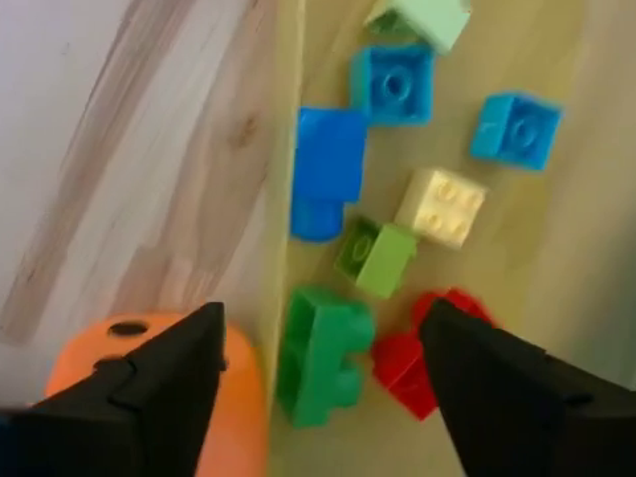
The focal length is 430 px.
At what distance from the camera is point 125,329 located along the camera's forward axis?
0.601 ft

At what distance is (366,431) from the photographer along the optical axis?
256mm

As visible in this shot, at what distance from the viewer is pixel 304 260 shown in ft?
0.731

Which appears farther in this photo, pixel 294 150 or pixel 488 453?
pixel 294 150

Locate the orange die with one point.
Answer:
(237, 422)

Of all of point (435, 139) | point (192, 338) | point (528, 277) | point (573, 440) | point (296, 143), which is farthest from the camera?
point (528, 277)

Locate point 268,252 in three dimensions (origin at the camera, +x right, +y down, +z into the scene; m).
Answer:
(-0.026, 0.007, 0.219)

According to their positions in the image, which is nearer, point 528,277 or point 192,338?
point 192,338

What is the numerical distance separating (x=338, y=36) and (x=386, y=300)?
0.139m

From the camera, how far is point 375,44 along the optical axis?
0.692ft

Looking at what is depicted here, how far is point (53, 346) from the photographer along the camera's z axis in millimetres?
197

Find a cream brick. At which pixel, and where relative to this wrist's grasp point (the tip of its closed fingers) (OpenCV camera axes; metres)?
(441,208), offset (0.060, -0.035, 0.109)

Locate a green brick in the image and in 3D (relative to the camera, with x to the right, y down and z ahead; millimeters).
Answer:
[319, 357], at (1, 57, 207)

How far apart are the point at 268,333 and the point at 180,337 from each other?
14.4 cm

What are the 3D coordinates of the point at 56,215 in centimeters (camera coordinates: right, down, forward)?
(-11.8, -1.1, 18.5)

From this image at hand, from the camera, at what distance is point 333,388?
0.704 ft

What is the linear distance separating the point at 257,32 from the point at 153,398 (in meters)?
0.176

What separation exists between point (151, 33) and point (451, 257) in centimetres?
19.2

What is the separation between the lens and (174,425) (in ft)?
0.230

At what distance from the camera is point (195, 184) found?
0.200 meters
